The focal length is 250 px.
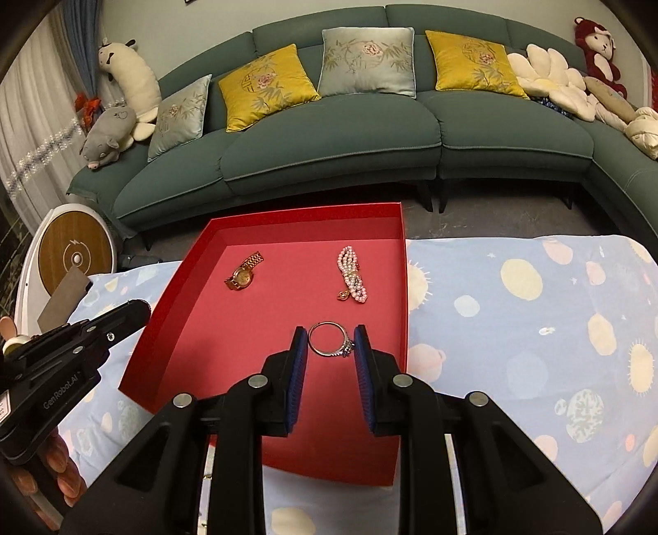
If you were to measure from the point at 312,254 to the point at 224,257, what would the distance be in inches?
4.99

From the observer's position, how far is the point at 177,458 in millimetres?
42

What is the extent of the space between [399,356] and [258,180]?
0.717 metres

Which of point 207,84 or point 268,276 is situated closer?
point 268,276

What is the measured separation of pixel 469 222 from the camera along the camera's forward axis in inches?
31.87

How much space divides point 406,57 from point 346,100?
14.02 inches

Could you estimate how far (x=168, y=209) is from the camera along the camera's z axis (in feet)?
2.774

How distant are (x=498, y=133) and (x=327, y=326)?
0.757 m

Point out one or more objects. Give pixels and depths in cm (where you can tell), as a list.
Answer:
- silver ring [329,340]
- red tray [172,288]: 24.0 cm
- gold watch [243,272]: 27.6 cm
- pearl bracelet [352,274]

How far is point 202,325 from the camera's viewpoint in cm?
25.1

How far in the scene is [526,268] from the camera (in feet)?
0.686

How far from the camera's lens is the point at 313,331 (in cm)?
22.1

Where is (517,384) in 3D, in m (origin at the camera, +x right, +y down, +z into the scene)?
(0.150, 0.093, 0.144)

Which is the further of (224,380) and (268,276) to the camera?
(268,276)

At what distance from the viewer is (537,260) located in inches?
8.28

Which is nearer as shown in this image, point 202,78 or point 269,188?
point 269,188

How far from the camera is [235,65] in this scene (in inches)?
38.19

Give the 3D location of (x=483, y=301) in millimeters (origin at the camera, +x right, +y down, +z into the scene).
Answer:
(143, 31, 201)
